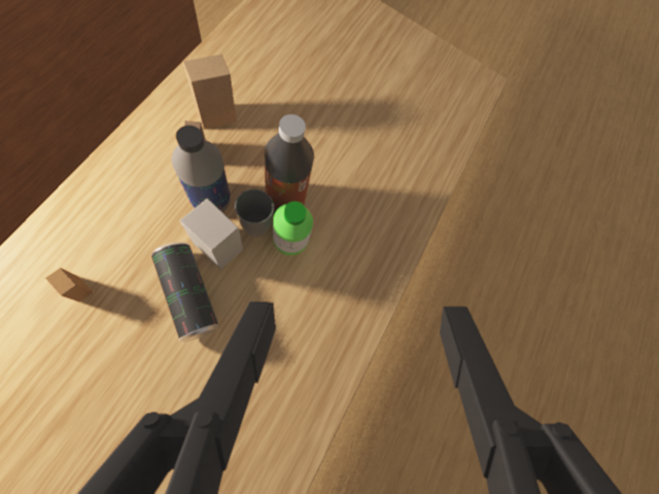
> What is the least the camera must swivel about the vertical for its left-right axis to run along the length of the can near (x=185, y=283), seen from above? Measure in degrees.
67 degrees
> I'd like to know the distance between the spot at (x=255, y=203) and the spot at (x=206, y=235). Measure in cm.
11.6 centimetres
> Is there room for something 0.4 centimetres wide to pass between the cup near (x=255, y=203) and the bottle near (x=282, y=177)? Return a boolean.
true
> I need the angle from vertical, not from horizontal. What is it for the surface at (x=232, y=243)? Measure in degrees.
0 degrees
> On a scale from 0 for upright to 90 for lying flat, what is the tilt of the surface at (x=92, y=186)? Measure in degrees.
90 degrees
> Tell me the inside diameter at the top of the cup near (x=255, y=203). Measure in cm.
5.1 centimetres
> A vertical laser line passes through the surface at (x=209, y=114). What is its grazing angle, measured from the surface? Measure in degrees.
0 degrees
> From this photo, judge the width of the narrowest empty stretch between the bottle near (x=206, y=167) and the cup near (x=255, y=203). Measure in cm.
2.8 centimetres
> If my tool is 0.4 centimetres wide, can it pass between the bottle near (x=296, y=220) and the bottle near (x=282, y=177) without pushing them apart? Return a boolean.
true
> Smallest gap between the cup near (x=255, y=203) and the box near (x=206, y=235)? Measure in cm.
1.6 centimetres
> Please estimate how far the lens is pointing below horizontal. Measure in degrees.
71 degrees
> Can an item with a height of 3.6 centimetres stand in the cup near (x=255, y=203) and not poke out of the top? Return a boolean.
true
